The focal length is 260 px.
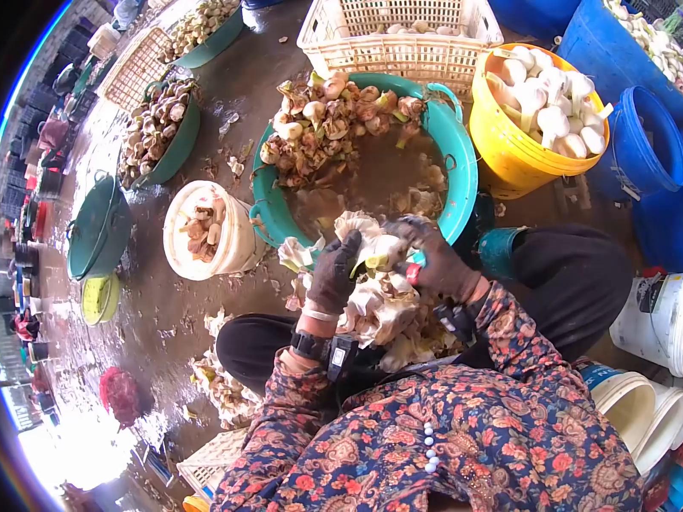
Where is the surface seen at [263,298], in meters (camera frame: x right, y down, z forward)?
(-0.250, 0.133, 0.808)

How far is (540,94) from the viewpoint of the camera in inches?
10.91

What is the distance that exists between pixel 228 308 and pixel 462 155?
84.7 cm

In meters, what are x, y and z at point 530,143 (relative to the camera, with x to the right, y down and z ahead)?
(0.301, -0.189, 0.321)

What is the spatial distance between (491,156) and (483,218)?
0.193 m

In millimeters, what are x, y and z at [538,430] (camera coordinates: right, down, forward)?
(156, 148, 136)

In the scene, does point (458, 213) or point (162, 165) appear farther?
point (162, 165)

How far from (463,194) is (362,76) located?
0.417 meters

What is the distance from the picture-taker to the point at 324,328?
37.4 cm

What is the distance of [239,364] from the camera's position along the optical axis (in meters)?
0.427

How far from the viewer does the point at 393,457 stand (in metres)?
0.162

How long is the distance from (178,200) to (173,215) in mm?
46

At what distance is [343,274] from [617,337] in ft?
2.977

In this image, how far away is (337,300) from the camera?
1.237 ft

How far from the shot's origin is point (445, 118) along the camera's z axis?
0.544 metres

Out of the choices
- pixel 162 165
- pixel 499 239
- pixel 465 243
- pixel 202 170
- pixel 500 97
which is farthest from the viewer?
pixel 202 170

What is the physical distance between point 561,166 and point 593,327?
0.910 ft

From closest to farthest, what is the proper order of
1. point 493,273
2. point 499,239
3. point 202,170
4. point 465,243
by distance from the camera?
point 499,239, point 493,273, point 465,243, point 202,170

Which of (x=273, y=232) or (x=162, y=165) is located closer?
(x=273, y=232)

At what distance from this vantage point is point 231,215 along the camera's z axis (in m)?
0.585

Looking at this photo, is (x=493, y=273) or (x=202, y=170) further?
(x=202, y=170)

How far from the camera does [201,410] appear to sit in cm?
89.5

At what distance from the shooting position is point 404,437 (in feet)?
0.631
